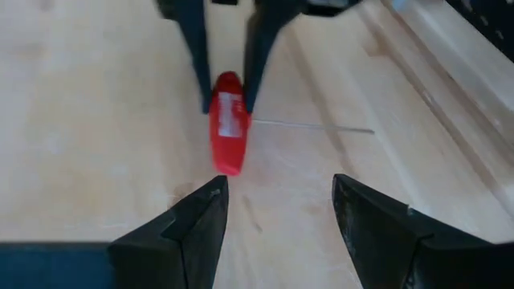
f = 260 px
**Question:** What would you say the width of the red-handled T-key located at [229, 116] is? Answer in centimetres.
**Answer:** 2.6

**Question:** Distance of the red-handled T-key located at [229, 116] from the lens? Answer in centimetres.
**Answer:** 16.8

